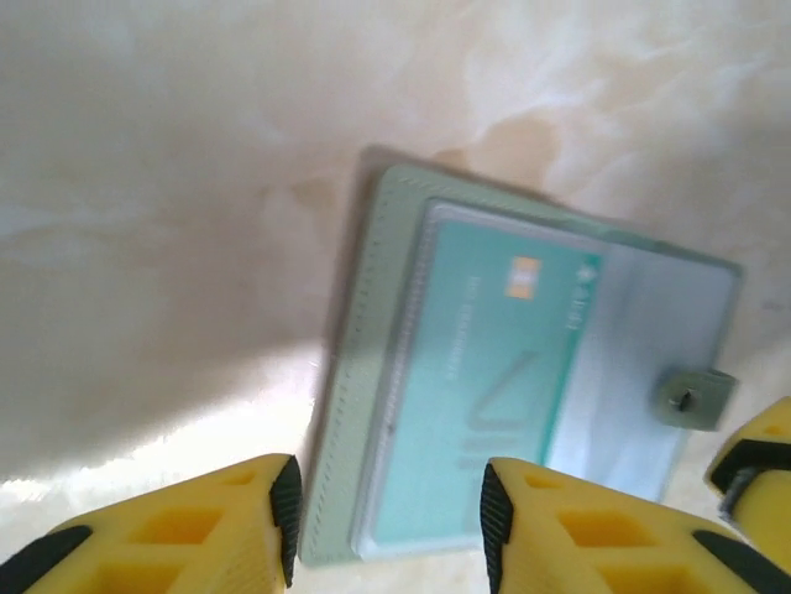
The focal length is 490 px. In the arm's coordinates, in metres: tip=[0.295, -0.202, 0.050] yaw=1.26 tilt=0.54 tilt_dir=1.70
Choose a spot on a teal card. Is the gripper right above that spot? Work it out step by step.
Teal card: pixel (501, 303)
Spot straight below the gripper: (332, 414)
Gap right in the picture ≈ 0.044 m
Gap up in the picture ≈ 0.026 m
Picture right, in the arm's axes = (cos(yaw), sin(yaw)) = (cos(1.26), sin(1.26)) = (0.306, 0.952)
Picture up, in the arm's axes = (-sin(yaw), cos(yaw)) = (-0.952, 0.306)
Move = gap right × picture right + gap up × picture up = 0.044 × (0.306, 0.952) + 0.026 × (-0.952, 0.306) = (-0.011, 0.050) m
Target = tip + move = (0.295, -0.202) + (-0.011, 0.050) = (0.284, -0.152) m
Distance to move = √((-0.011)² + 0.050²) = 0.051 m
Lined up (within 0.02 m)? 0.051 ≥ 0.02, so no
